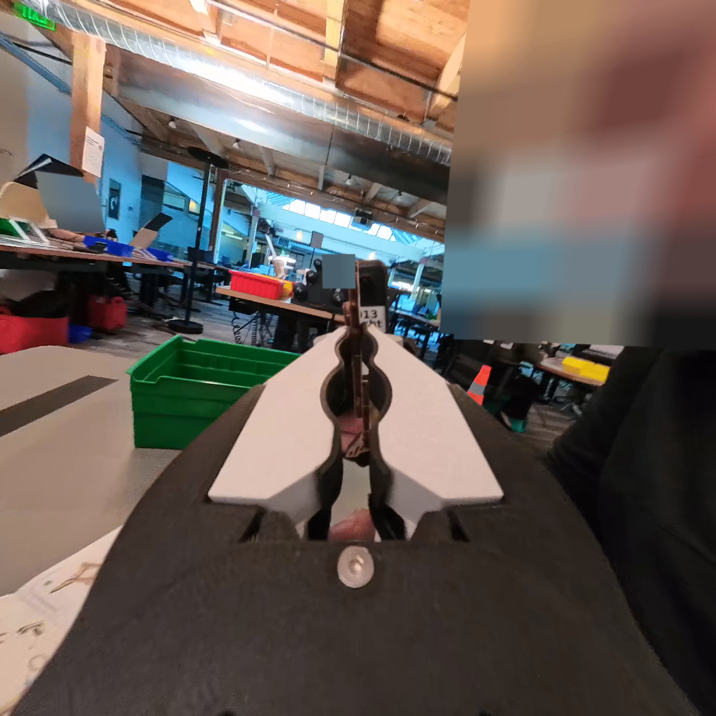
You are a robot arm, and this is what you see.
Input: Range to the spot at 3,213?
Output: 177 cm
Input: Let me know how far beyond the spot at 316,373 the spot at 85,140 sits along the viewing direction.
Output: 314 cm
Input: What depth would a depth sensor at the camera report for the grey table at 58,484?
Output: 29 cm
